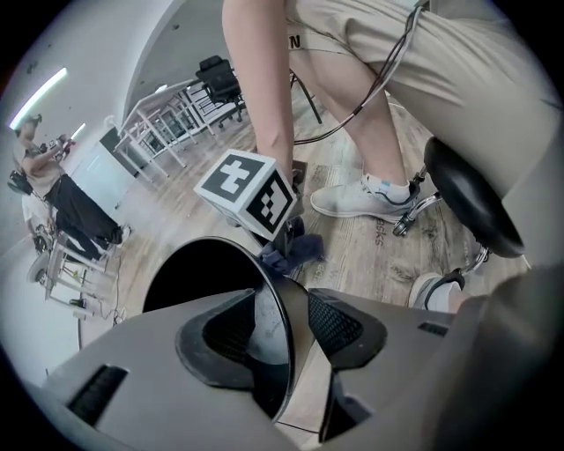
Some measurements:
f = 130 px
(1) the depth at the spot at pixel (175, 246) in millimetres? Answer in JSON.
Solution: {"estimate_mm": 552}
(2) Estimate how far the spot at pixel (331, 232) lies from the spot at pixel (299, 277) in the physical scene. In millimetres, please. Answer in JSON.
Solution: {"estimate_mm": 161}
(3) Does the spot at pixel (218, 172) sit beyond the 270 mm mark from the camera? Answer in JSON.
Solution: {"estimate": false}
(4) depth from camera for the spot at pixel (299, 277)
In millimetres, please. Answer in JSON.
Solution: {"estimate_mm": 338}
(5) Is the spot at pixel (363, 277) or is the spot at pixel (331, 232) the farther one from the camera? Answer in JSON.
Solution: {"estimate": "spot at pixel (331, 232)"}
(6) Compute the depth of the spot at pixel (359, 246) in camera coordinates. In millimetres, please. Answer in JSON.
Solution: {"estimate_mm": 332}
